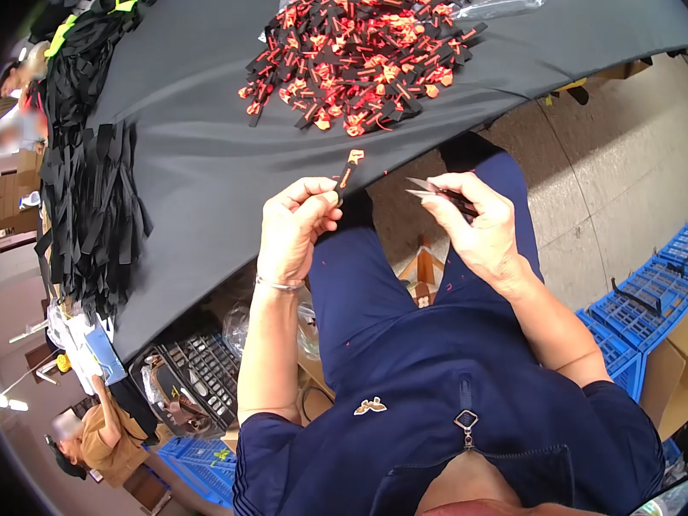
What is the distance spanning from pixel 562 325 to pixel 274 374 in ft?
1.18

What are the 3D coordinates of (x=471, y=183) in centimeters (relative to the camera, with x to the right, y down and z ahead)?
(11.7, -6.9, 21.7)

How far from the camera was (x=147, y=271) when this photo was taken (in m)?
0.45

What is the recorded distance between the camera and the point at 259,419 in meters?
0.26

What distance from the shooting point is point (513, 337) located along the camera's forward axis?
29.0cm

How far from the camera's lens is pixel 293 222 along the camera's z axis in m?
0.25

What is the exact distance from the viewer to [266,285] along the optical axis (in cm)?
25.8

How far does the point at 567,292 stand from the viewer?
0.88 meters

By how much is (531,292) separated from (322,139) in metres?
0.30

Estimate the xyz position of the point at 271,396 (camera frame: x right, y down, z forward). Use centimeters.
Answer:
(-9.7, 17.9, 30.1)

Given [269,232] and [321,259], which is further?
[321,259]

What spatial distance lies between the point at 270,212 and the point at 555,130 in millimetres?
1196

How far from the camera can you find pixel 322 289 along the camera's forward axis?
1.408ft

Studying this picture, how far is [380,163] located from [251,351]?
0.882ft

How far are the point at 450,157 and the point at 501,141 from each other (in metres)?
0.49

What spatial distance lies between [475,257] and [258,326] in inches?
9.31

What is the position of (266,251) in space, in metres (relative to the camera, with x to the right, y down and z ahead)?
(-0.078, -0.006, 0.260)

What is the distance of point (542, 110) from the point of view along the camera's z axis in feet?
2.49

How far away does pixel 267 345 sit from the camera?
283 mm
